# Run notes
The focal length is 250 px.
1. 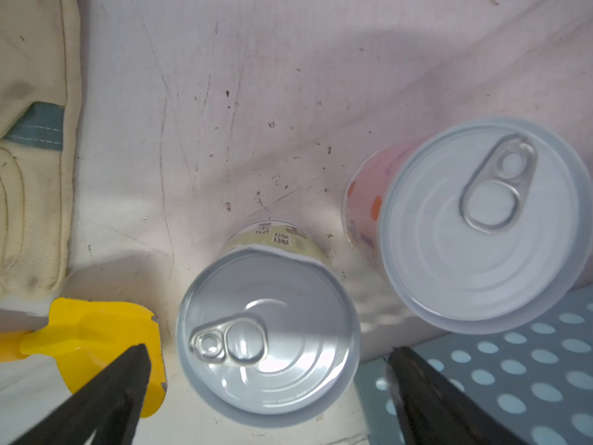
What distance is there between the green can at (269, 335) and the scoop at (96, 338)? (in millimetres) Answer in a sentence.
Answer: That's roughly 136 millimeters.
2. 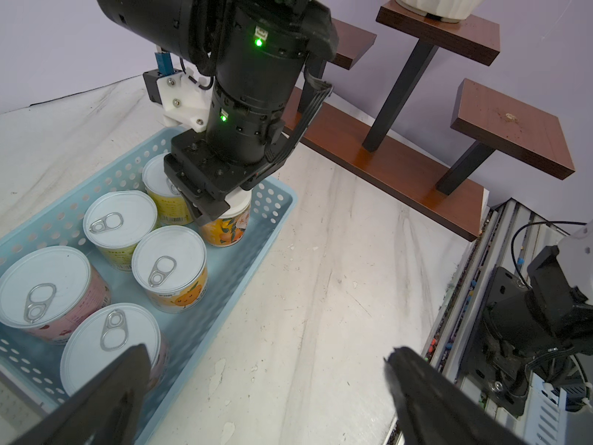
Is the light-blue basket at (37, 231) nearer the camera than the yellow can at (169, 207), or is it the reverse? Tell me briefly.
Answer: The light-blue basket.
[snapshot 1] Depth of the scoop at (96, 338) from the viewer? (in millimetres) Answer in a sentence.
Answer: That's 154 millimeters.
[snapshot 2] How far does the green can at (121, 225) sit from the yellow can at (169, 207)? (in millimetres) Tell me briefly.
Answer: Best guess: 62 millimeters.
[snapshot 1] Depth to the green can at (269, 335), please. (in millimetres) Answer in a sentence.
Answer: The depth is 102 millimeters.
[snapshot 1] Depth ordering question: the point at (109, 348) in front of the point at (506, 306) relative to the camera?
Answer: nope
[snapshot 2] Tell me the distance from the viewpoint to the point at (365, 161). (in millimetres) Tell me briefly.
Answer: 512 millimeters or so.
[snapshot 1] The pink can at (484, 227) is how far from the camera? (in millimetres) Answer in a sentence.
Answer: The depth is 100 millimeters.
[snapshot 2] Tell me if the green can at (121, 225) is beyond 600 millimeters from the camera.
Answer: nope
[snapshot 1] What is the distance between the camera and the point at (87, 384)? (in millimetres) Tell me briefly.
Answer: Somewhere near 68 millimeters.
